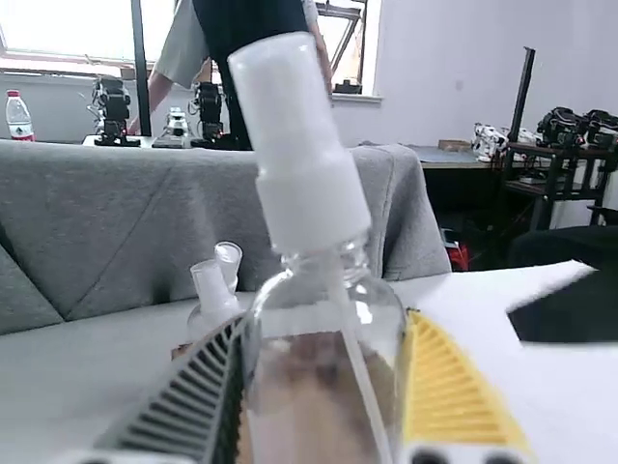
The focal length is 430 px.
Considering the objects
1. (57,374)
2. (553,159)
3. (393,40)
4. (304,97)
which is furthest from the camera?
(393,40)

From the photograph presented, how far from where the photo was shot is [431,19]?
2.514 meters

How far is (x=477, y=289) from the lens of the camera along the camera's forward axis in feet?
1.933

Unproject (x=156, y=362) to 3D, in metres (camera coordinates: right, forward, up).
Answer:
(-0.145, 0.411, -0.122)

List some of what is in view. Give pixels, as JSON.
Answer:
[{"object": "clear bottle", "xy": [320, 368]}]

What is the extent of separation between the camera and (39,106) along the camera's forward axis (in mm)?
2149

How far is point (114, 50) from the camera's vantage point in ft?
7.020

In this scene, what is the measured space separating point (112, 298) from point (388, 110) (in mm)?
2401

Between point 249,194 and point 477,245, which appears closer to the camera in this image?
point 249,194

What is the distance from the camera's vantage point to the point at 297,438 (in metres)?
0.100

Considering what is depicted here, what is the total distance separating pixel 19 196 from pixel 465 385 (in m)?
0.418

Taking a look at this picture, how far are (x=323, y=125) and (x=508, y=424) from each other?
0.067m

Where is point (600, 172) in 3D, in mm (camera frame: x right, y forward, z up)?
(1178, 1778, 245)

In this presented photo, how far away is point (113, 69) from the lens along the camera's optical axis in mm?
2155

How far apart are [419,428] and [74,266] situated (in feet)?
1.405

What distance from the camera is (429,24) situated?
252.3 cm

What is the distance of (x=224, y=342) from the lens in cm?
10.7

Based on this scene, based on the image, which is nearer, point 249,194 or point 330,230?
point 330,230
